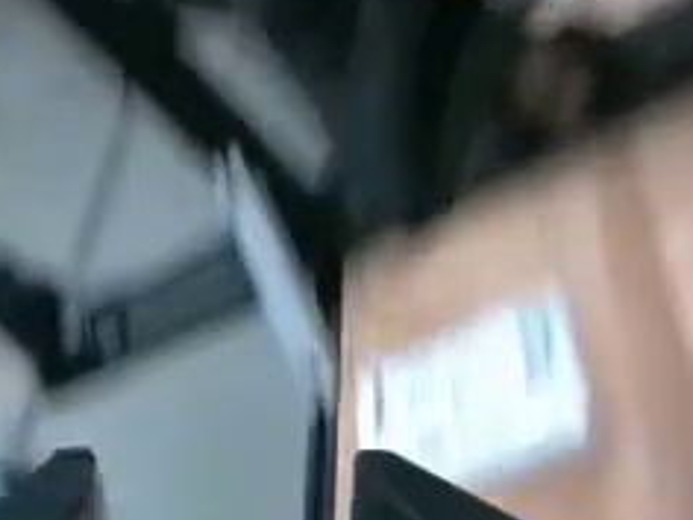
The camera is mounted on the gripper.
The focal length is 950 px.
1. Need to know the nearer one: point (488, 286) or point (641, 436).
point (641, 436)
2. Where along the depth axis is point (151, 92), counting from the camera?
0.541 m
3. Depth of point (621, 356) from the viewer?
0.467 m
